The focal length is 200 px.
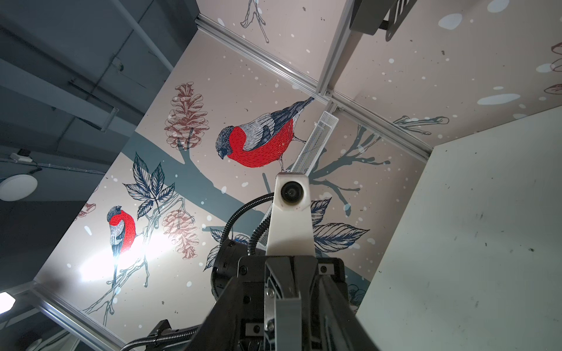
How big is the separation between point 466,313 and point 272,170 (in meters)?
0.55

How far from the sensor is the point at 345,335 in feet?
0.20

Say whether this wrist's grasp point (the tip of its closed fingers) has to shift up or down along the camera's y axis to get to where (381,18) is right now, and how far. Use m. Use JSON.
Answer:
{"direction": "up", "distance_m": 0.243}

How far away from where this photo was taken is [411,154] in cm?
70.4

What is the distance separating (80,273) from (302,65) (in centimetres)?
99.3

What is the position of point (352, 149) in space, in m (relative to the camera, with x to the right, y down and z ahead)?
(0.260, -0.077, 0.712)

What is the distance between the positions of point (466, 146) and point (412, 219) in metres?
0.22

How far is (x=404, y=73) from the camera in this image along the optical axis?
1.650ft

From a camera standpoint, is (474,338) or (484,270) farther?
(484,270)

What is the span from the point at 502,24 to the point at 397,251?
492 millimetres

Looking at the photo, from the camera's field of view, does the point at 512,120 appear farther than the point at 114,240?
No

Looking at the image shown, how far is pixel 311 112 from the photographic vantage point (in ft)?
2.38

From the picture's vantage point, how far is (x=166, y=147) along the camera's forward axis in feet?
2.33

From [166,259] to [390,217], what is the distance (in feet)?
2.55

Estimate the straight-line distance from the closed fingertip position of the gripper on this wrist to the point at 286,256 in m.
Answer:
0.08

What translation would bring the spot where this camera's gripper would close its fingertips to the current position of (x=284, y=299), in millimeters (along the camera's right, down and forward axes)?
(3, 7, 1)

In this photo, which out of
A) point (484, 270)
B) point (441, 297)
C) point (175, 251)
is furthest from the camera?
point (175, 251)

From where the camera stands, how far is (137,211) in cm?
68.2

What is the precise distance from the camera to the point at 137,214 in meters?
0.68

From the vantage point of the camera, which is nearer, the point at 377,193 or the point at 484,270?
the point at 484,270

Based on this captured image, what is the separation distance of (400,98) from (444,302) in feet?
1.57

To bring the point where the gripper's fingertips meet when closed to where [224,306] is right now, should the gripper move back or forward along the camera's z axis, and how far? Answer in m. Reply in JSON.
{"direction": "back", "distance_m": 0.021}

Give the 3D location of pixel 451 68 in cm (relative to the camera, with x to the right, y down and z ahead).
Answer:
(37.3, -21.3, 42.9)

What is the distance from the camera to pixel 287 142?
715 mm

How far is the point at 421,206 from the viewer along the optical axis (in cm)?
54.7

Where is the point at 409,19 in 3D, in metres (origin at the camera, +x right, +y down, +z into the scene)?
(0.262, -0.291, 0.399)

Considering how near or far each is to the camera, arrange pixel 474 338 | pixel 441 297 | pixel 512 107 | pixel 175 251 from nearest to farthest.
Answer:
pixel 474 338
pixel 441 297
pixel 512 107
pixel 175 251
